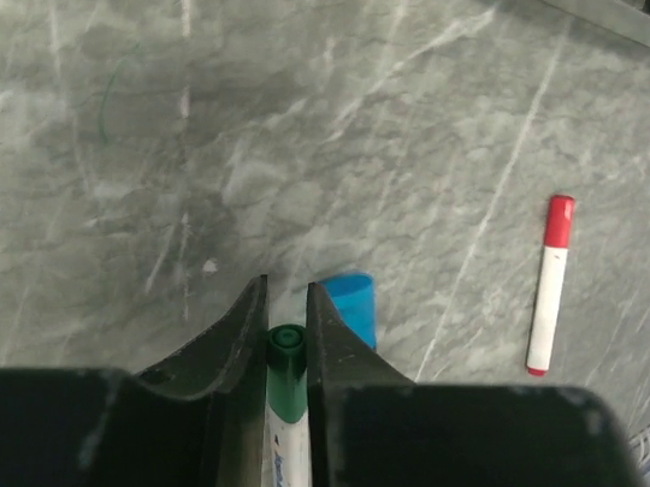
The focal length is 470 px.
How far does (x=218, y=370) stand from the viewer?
0.262 feet

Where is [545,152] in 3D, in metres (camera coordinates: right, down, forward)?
(0.124, -0.051, 0.265)

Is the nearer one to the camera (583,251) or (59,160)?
(59,160)

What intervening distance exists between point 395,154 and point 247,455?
5.68 inches

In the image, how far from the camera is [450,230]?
23.7cm

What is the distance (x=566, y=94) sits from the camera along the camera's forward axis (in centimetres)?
26.1

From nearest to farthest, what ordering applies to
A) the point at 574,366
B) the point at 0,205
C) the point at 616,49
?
the point at 0,205 < the point at 616,49 < the point at 574,366

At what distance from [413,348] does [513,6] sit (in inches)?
6.79

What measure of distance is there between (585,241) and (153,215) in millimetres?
288

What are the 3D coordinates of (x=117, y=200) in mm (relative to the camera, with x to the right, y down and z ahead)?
(-64, -13, 143)

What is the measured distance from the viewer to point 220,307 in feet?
0.572

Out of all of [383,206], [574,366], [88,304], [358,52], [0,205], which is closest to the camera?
[0,205]

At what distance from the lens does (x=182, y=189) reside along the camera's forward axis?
0.153 m

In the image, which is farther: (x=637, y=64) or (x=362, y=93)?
(x=637, y=64)

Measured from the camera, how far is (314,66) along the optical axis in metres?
0.168

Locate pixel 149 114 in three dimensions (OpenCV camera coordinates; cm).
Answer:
(-5.3, -3.9, 14.1)

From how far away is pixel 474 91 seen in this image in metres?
0.219

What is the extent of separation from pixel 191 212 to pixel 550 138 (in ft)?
0.680

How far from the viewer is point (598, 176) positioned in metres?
0.307

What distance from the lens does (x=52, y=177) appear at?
0.131 metres

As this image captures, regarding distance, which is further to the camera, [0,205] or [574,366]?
[574,366]

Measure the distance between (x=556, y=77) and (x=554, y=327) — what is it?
6.06 inches

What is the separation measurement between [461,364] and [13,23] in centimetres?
26.0
